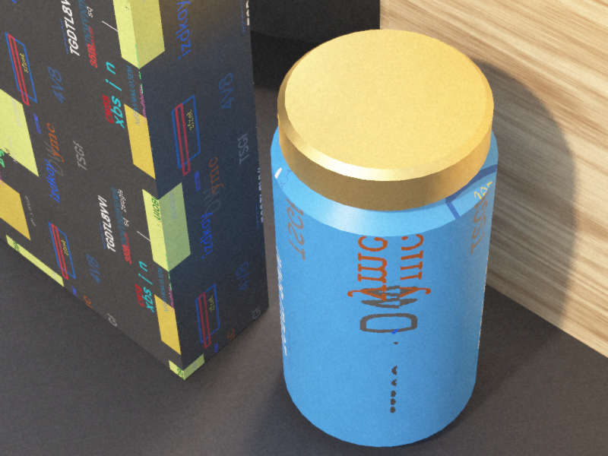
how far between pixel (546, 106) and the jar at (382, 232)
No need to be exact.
8 cm
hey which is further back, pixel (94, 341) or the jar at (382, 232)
pixel (94, 341)
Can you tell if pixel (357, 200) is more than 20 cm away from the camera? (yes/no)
yes
